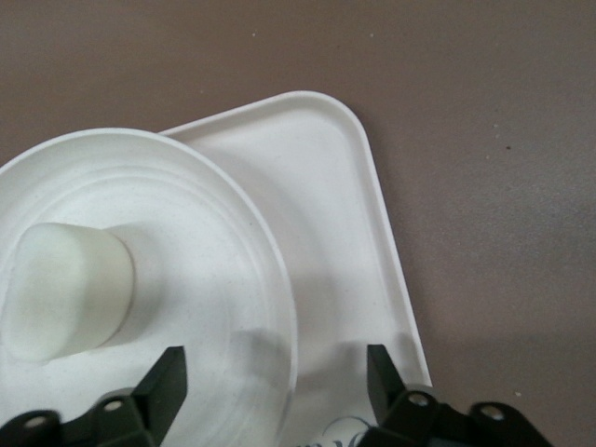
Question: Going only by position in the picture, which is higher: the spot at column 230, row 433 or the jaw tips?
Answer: The jaw tips

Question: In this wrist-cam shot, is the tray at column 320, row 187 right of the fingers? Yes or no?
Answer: Yes

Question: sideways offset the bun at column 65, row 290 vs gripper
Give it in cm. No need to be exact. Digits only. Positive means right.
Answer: -9

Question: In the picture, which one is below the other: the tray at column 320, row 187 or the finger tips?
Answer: The finger tips

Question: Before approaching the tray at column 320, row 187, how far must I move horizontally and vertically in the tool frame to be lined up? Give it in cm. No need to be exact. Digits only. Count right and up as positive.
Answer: (2, 8)

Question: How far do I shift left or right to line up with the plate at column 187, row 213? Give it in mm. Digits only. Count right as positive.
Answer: -47

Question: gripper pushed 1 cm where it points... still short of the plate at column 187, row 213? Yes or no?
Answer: Yes

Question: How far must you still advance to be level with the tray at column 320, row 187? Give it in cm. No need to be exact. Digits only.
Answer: 2

